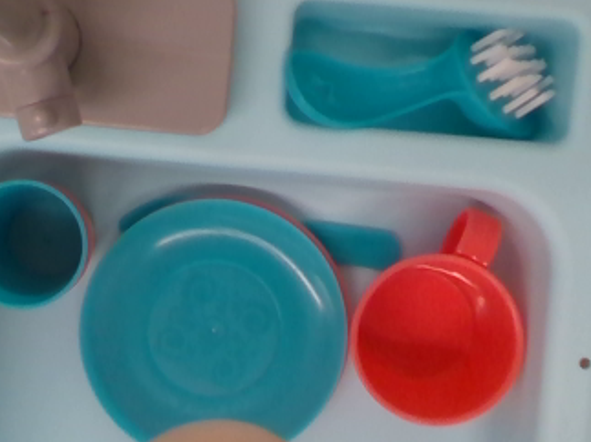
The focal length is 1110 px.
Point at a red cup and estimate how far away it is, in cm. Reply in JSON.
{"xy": [438, 335], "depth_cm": 32.6}
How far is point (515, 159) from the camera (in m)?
0.28
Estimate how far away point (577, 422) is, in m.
0.29
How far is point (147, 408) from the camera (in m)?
0.33
